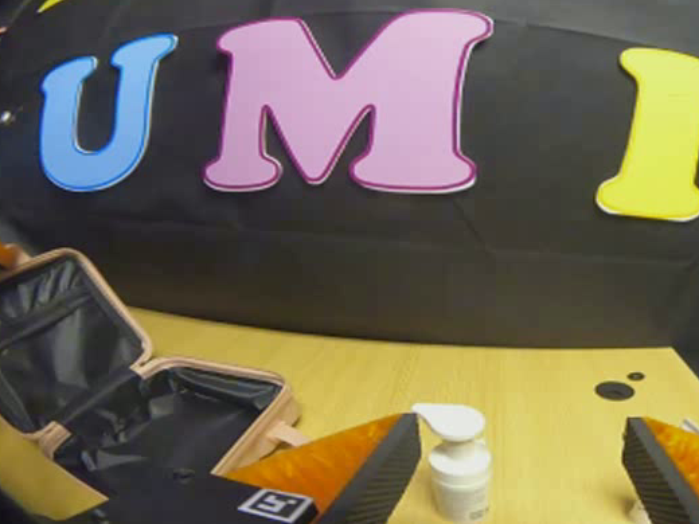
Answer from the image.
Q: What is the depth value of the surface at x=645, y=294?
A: Approximately 511 mm.
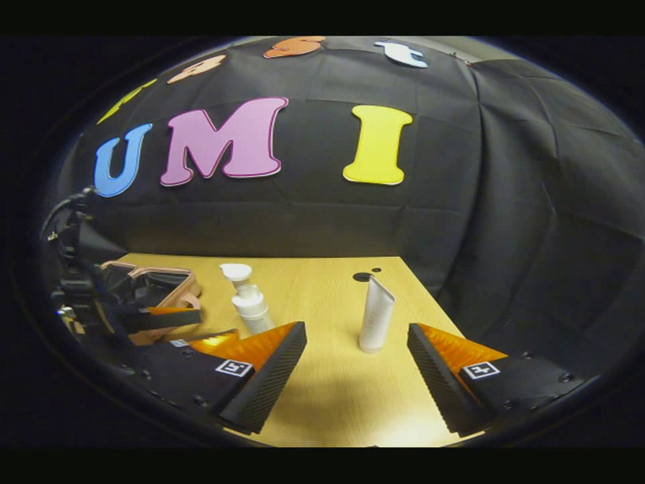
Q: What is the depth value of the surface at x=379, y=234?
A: Approximately 625 mm.
